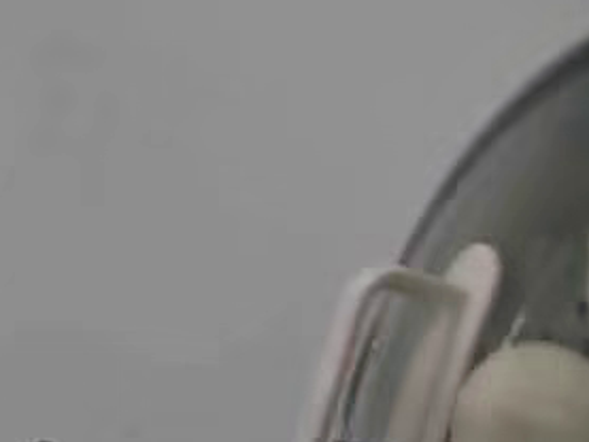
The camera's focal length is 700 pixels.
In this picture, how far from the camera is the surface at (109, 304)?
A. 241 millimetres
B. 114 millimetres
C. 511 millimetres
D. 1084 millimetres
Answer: C
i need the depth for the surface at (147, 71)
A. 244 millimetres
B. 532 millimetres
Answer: B
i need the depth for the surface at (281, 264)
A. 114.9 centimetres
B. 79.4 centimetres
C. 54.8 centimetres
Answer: C
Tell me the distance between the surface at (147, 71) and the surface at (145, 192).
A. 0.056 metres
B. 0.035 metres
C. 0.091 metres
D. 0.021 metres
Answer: C
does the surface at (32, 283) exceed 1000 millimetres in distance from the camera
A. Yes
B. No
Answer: B
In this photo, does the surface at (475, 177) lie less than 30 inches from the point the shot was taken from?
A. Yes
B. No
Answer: A
